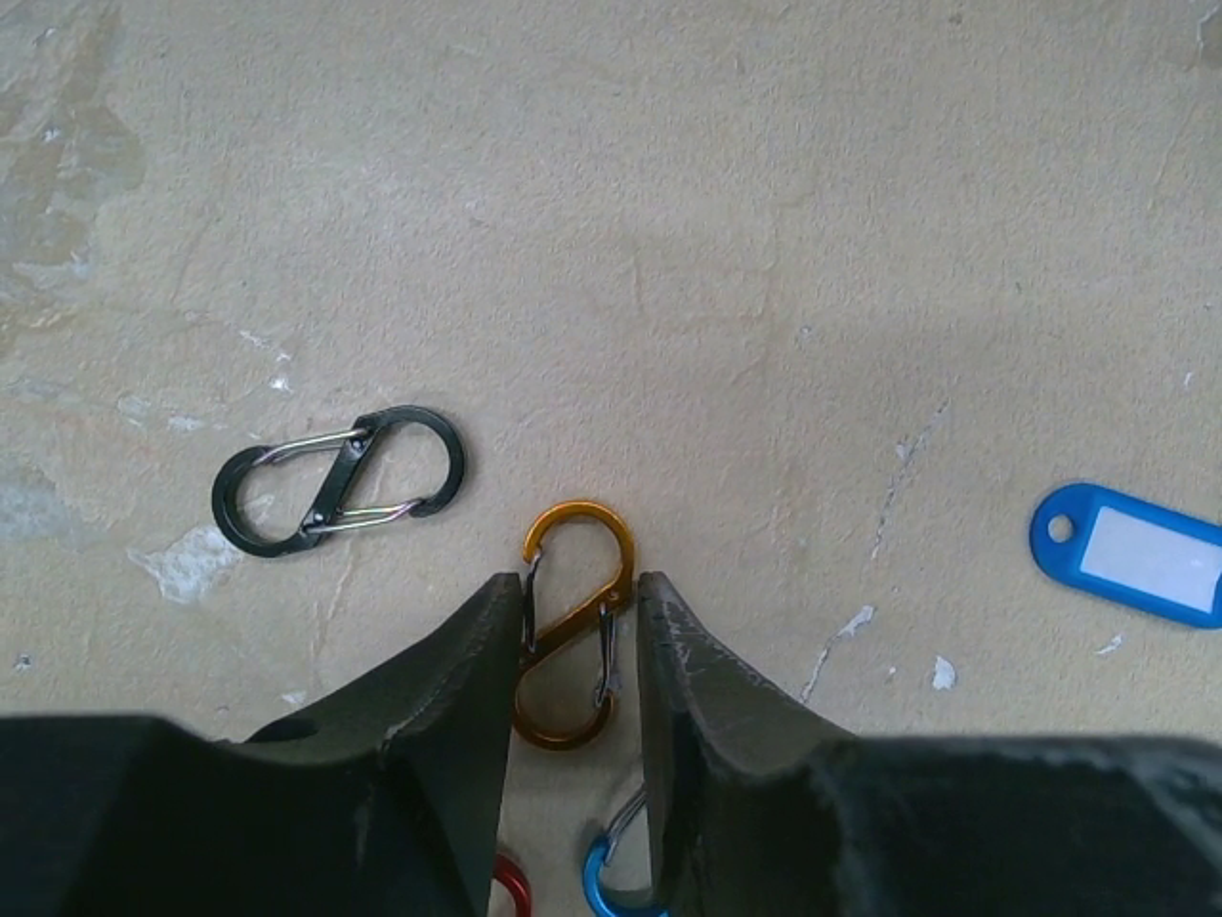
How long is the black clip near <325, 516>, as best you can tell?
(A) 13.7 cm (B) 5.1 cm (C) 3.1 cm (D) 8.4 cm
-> (B) 5.1 cm
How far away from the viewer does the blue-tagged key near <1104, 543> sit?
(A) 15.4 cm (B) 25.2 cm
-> (A) 15.4 cm
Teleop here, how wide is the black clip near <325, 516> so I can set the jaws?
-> 2.0 cm
